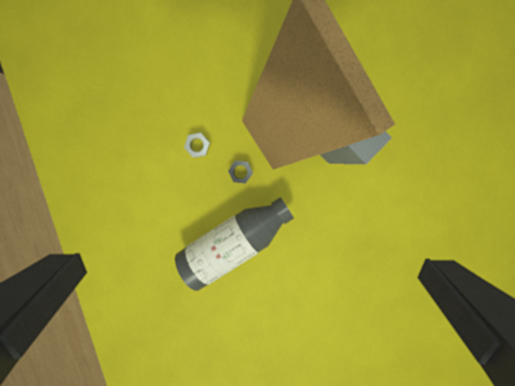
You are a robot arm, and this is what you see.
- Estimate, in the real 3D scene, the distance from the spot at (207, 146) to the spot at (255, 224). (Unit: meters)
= 0.11
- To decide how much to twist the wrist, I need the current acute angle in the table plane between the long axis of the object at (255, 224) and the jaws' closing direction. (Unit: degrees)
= 34
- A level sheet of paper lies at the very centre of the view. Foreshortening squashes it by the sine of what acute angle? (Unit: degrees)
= 83
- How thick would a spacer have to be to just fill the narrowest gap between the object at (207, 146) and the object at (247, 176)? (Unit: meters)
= 0.03
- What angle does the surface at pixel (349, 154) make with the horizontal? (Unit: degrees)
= 89
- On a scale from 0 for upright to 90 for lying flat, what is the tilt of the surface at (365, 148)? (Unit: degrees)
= 90
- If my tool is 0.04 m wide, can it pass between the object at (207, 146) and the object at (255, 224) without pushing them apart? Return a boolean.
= True
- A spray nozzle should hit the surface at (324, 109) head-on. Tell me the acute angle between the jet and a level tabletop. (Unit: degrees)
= 10
